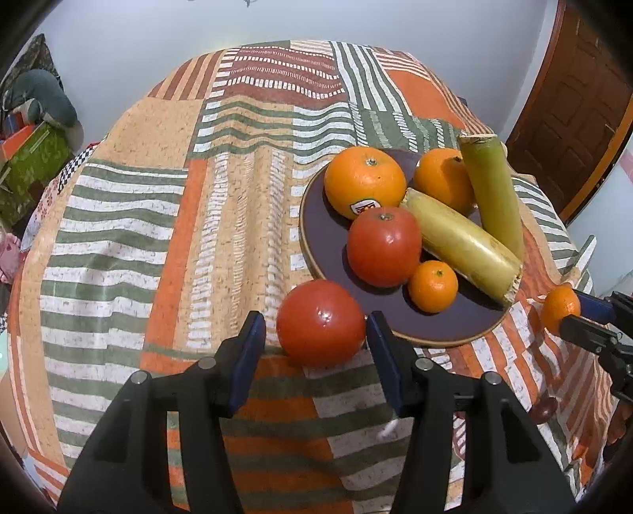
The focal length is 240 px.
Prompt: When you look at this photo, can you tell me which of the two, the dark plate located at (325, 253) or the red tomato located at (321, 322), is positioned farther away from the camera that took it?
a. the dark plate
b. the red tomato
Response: a

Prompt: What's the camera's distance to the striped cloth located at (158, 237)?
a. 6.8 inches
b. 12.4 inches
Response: a

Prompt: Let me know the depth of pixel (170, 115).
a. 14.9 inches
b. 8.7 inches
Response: b

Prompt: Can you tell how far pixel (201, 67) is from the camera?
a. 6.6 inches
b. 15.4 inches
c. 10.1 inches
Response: c

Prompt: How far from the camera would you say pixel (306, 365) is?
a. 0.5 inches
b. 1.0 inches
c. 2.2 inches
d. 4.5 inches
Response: d

